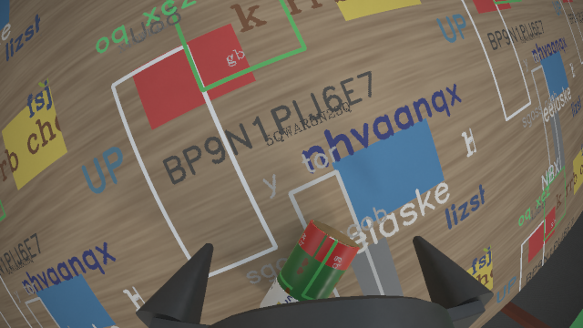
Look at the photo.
Can you tell how far the battery located at (x=312, y=266) is from the camera, in centimeters? 10.4
What distance is the spot at (x=380, y=184) from the camera at, in centimeters? 13.1
Give me the range from the camera to the spot at (x=368, y=198). (in centimeters) 13.0
Find the depth of the spot at (x=322, y=159). (in centimeters) 12.5
